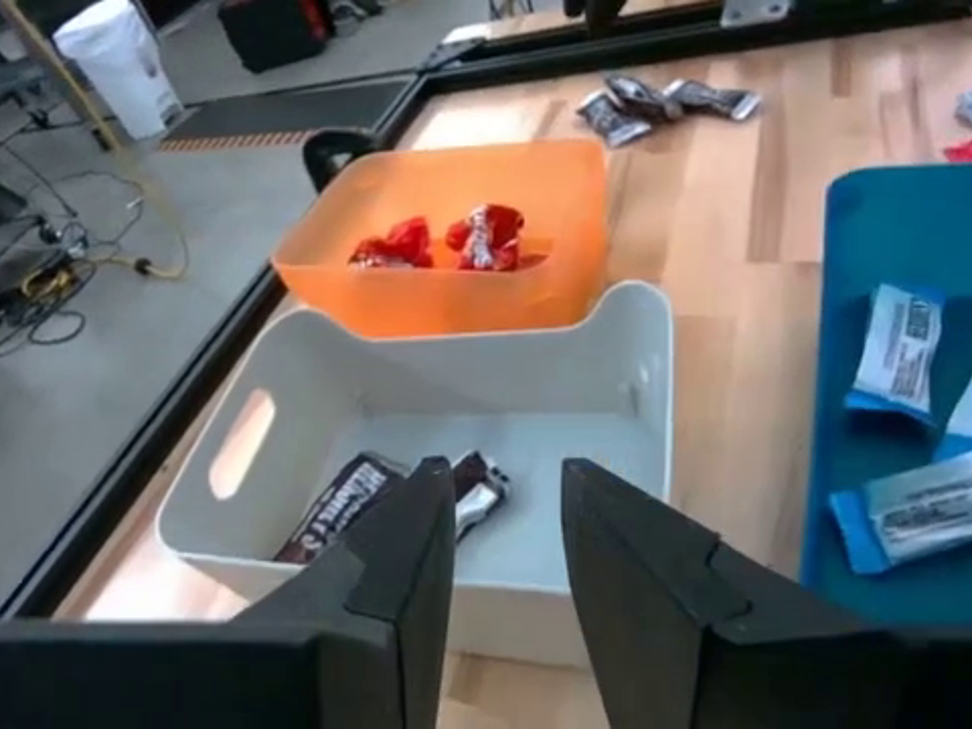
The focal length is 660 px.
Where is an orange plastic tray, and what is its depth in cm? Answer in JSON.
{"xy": [539, 175], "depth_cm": 41.2}
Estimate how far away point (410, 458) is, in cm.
34.0
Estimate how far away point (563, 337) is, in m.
0.293
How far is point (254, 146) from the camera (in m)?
3.155
